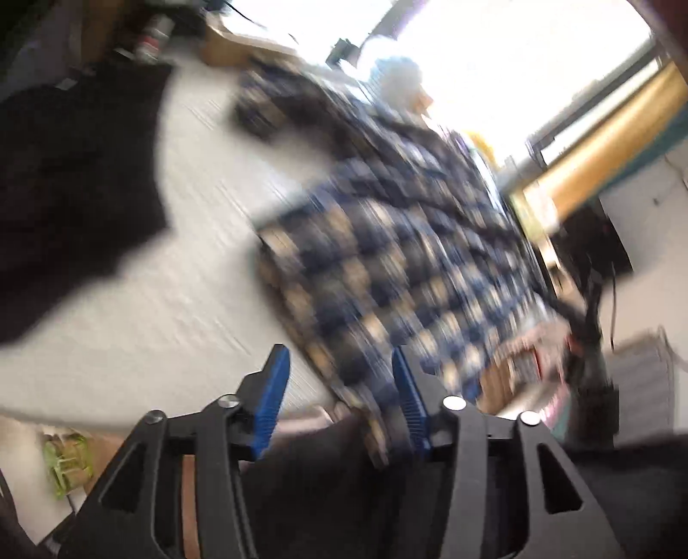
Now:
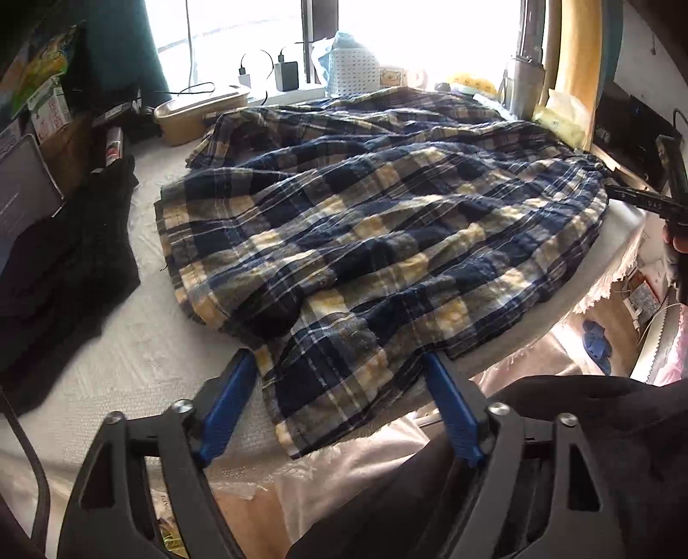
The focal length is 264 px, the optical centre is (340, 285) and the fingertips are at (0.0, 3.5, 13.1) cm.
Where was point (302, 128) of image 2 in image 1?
[356, 132]
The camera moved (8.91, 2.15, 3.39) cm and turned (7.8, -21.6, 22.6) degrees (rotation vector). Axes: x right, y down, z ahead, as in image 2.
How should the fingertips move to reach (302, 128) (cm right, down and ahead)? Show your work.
Same point in image 1: (356, 132)
Lens distortion: noticeable, but triangulation still works here
Without the rotation = (356, 132) rotated by (-7.8, 21.6, -22.6) degrees = (400, 156)
Disparity in x = 400 - 302 = 98 px
Pixels from centre = 400 - 340 = 60 px
Depth = (focal length * move right - pixels from centre * move ahead) / disparity = (264 * 8.91 - 60 * 3.39) / 98 = (2352.24 - 203.4) / 98 = 2148.84 / 98 = 21.9 cm
Right of the camera: about -3.7 cm
Down from the camera: about -15.1 cm
From the fingertips = (right, down, depth) - fingertips = (-3.7, -15.1, 21.9) - (0.0, 3.5, 13.1) = (-3.7, -18.6, 8.8) cm
Would closing now pinch that exact spot? no
